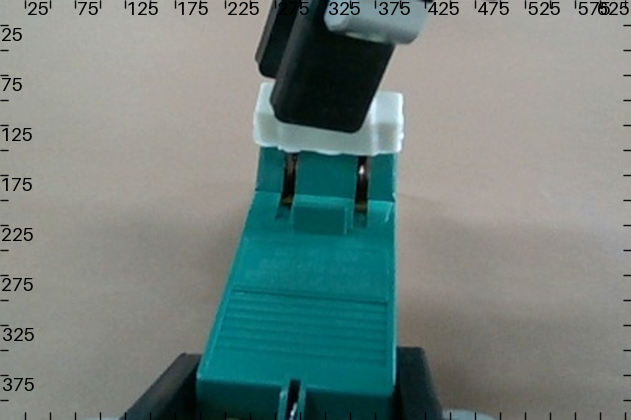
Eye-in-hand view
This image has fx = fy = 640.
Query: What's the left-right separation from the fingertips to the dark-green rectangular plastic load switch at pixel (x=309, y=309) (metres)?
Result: 0.004 m to the right.
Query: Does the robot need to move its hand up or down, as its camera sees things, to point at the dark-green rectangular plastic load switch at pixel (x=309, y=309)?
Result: Up.
